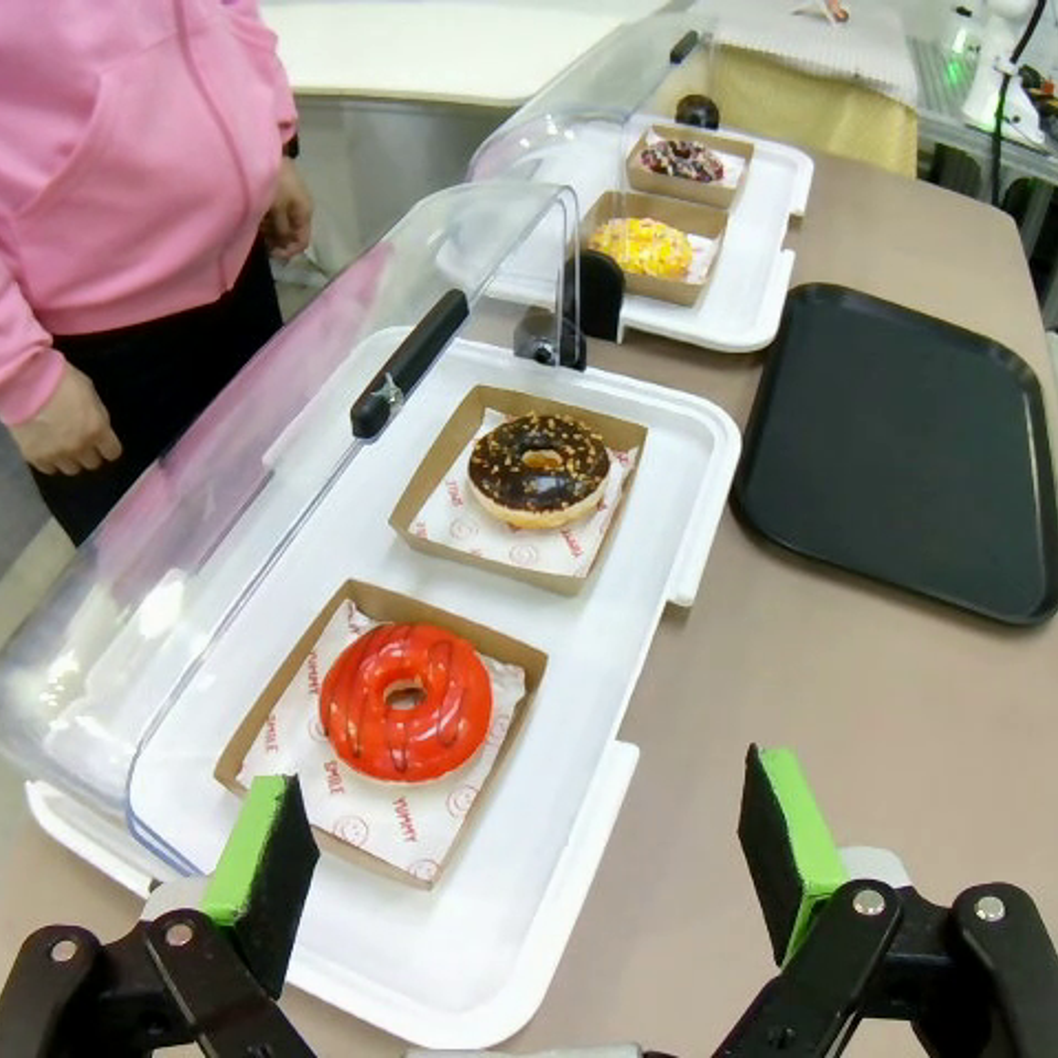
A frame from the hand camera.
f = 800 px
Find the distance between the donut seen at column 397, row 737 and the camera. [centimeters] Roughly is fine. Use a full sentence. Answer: The z-distance from the camera to the donut seen at column 397, row 737 is 40 centimeters.
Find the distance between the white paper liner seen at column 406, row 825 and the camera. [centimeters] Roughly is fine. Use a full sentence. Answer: The z-distance from the camera to the white paper liner seen at column 406, row 825 is 40 centimeters.
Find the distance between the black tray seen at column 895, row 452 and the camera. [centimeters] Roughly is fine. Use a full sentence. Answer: The z-distance from the camera to the black tray seen at column 895, row 452 is 56 centimeters.
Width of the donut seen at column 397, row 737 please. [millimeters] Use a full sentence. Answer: To fit around the donut seen at column 397, row 737, the fingers should spread 90 millimeters.
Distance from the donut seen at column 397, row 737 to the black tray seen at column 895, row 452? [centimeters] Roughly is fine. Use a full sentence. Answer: The segment joining the black tray seen at column 895, row 452 and the donut seen at column 397, row 737 has a length of 44 centimeters.
